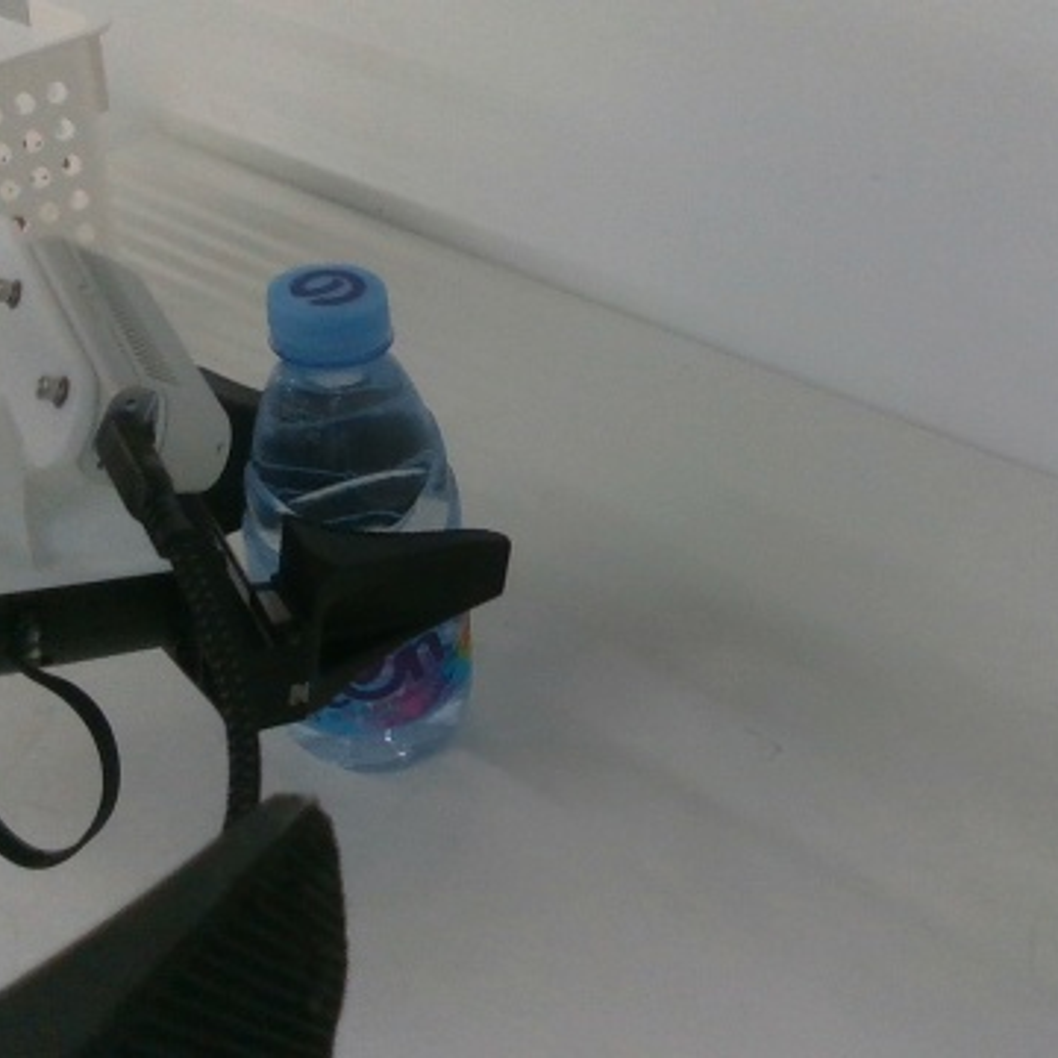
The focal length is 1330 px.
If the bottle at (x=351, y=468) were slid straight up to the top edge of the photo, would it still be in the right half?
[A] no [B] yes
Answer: [A]
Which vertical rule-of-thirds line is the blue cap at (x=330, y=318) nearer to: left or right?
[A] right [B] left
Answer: [B]
